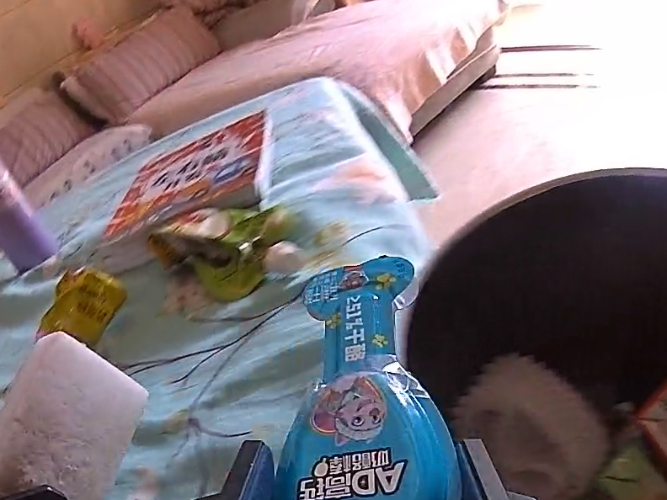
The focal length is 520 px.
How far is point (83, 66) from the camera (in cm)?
186.6
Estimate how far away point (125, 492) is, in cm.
23.3
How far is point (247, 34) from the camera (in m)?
2.204
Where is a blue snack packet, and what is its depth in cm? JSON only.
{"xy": [360, 458], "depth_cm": 10.9}
